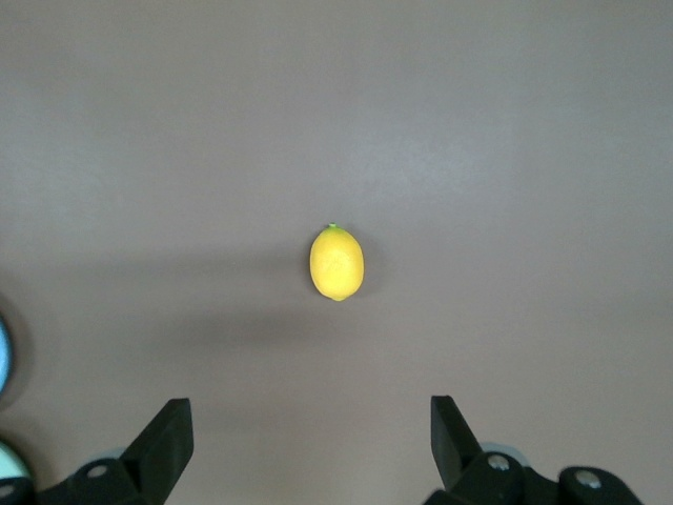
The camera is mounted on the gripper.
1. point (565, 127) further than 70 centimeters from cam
No.
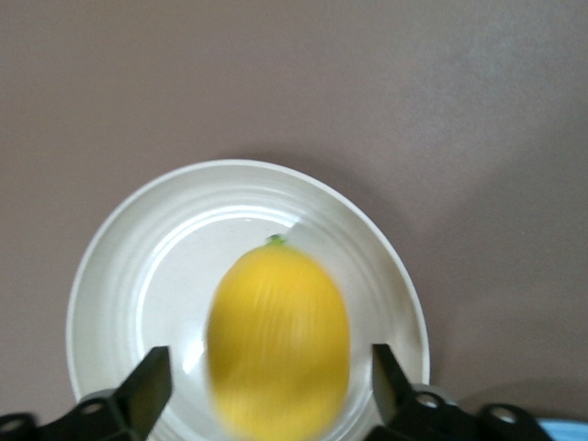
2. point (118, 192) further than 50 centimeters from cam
No.
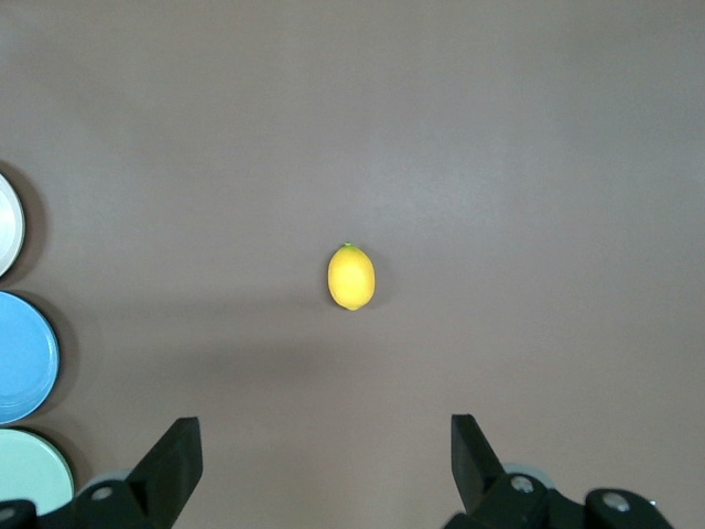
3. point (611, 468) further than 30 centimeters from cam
Yes.
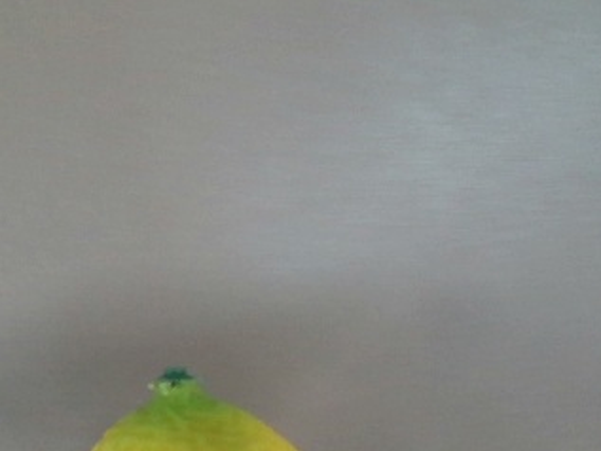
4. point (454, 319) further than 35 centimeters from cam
No.
